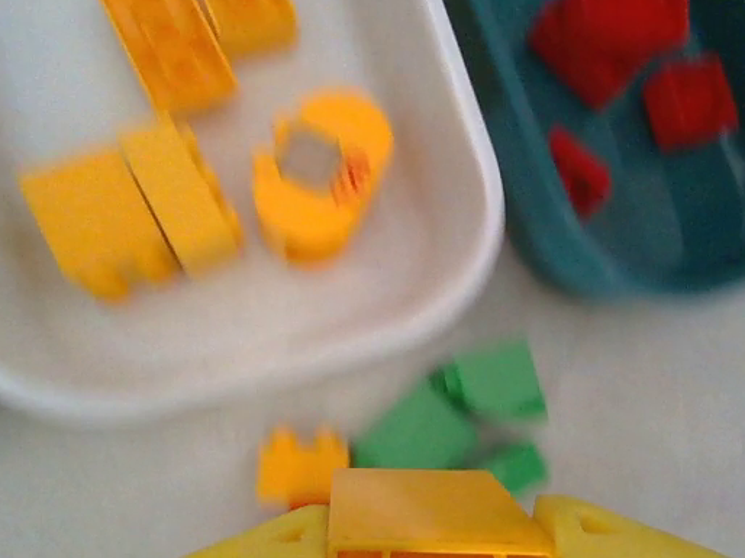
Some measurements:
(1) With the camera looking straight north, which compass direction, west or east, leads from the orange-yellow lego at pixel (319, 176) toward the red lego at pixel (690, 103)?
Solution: East.
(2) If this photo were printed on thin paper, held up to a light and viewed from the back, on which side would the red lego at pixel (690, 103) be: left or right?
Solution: Left.
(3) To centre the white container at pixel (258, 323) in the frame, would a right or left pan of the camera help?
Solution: Left.
